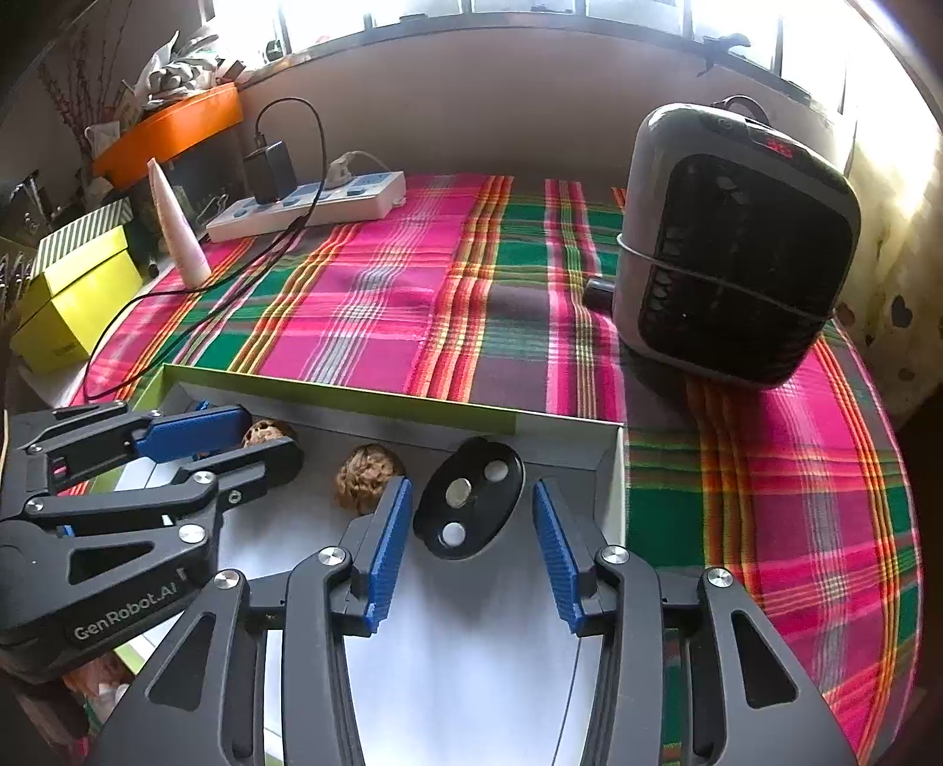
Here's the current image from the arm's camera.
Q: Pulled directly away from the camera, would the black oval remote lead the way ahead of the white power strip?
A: no
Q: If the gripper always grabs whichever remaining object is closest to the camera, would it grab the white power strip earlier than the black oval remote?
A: no
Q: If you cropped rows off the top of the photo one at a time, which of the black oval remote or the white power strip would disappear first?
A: the white power strip
